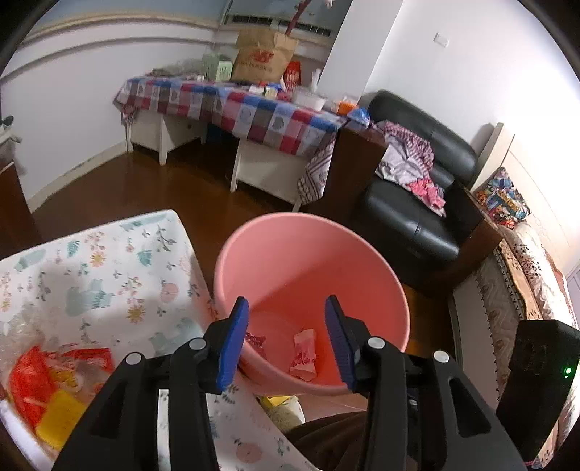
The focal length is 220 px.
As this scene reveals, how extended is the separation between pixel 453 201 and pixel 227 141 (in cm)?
153.7

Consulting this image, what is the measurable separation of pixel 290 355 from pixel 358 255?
0.220 m

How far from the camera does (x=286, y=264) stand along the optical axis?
1.108 ft

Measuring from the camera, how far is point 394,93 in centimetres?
106.3

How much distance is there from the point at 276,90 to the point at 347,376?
113.1 centimetres

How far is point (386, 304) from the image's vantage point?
10.35 inches

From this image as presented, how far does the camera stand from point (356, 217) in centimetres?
89.3

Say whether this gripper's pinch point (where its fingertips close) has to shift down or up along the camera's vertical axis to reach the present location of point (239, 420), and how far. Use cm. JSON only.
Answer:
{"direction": "down", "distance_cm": 10.7}

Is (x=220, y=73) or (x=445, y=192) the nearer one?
(x=220, y=73)

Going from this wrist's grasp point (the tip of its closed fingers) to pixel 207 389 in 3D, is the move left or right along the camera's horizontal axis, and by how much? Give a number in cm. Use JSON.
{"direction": "left", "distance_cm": 2.7}

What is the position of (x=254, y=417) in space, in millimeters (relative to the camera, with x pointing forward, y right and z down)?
(143, -28, 141)

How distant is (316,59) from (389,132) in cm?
77.6

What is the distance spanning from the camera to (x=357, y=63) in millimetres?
956

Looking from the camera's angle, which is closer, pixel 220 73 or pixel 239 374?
pixel 239 374

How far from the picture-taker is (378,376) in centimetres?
5.8

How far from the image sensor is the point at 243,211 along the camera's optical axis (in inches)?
41.81

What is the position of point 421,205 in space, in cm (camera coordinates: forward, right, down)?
(89.5, 61.4, -18.7)

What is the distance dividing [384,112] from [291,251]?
114.9 cm

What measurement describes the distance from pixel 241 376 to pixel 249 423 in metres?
0.046

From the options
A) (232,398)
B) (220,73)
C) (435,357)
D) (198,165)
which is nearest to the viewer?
(435,357)

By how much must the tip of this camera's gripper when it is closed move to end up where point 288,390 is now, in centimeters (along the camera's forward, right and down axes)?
(2.4, 0.0, 8.2)

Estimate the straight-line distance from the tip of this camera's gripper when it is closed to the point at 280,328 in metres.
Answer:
0.303

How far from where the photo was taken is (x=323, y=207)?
36.85 inches

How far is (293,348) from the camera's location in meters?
0.385

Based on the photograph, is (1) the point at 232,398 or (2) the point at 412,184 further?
(2) the point at 412,184

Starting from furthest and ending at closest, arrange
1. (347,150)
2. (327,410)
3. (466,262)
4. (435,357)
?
(466,262), (347,150), (327,410), (435,357)

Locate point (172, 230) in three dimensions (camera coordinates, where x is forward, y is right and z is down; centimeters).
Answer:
(24.4, -14.1, -1.9)
